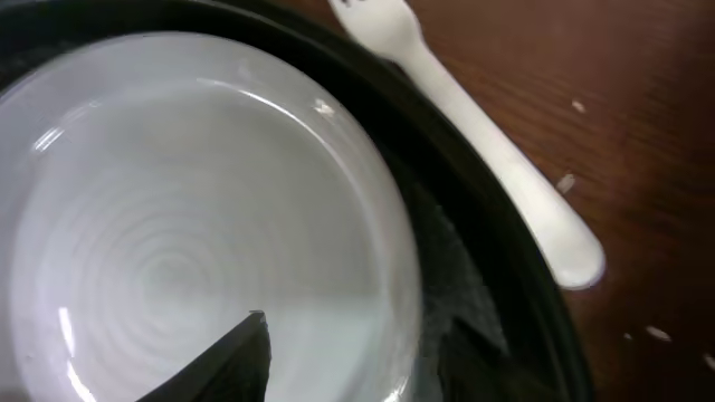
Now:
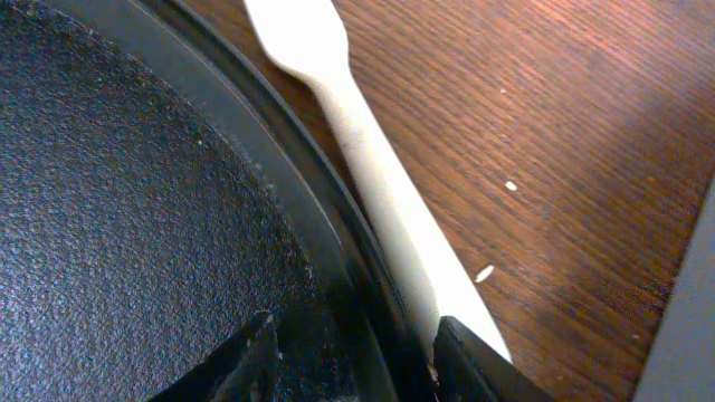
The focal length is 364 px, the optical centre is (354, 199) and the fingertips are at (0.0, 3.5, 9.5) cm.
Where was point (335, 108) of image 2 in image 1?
[415, 69]
